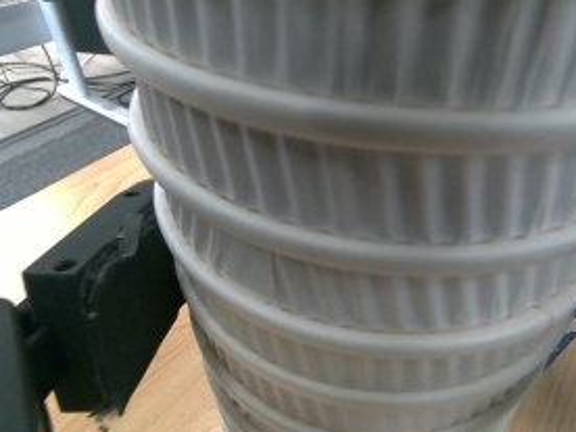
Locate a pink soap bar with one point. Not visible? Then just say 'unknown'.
unknown
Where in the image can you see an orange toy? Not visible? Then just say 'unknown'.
unknown
